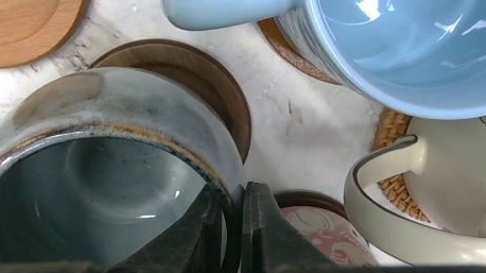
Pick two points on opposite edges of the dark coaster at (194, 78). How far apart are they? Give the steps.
True span ≈ 7.1 cm
Edges: (123, 44), (250, 123)
Apparent span = √((250 - 123)² + (123 - 44)²) = 150 px
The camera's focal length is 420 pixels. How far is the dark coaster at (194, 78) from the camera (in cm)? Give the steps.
Depth = focal length × true span / apparent span = 420 × 7.1 / 150 = 19.9 cm
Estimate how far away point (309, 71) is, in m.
0.20
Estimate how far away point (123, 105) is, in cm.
11.9
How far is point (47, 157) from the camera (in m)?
0.16
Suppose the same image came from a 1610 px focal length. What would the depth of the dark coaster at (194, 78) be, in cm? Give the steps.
Depth = focal length × true span / apparent span = 1610 × 7.1 / 150 = 76.2 cm
